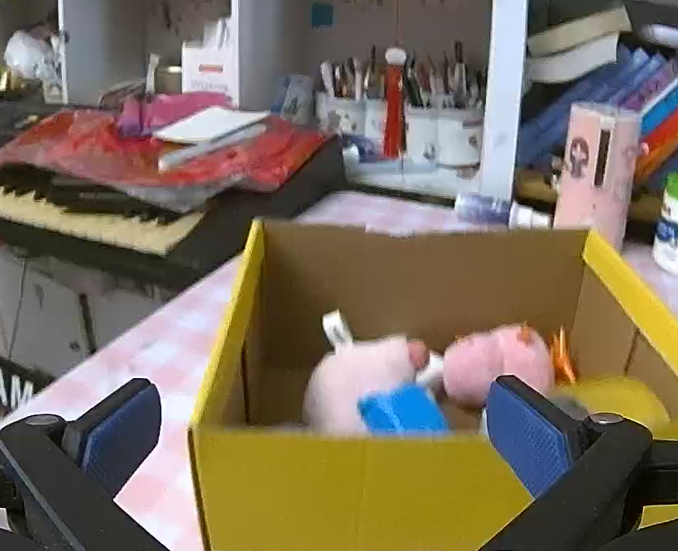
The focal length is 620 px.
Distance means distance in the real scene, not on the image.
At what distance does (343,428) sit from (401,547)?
83 mm

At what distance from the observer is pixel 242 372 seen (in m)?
0.328

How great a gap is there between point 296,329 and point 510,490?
0.238m

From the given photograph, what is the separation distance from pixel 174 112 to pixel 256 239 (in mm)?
571

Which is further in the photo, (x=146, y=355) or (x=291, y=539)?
(x=146, y=355)

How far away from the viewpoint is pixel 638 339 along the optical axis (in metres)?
0.337

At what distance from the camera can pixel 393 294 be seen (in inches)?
17.06

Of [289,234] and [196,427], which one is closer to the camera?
[196,427]

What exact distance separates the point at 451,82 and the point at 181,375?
689 millimetres

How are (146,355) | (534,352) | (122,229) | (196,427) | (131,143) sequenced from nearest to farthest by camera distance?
(196,427)
(534,352)
(146,355)
(122,229)
(131,143)

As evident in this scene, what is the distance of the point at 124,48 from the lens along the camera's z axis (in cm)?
117.1

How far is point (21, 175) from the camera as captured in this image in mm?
799

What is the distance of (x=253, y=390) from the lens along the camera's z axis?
377 mm

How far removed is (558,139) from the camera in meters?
0.780

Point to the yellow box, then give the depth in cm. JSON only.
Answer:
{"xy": [366, 478], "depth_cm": 22.9}

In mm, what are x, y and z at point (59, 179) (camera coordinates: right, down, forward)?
(-339, -113, 688)

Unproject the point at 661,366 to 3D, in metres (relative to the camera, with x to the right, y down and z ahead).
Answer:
(0.178, 0.052, 0.307)

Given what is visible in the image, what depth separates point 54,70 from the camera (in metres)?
1.124
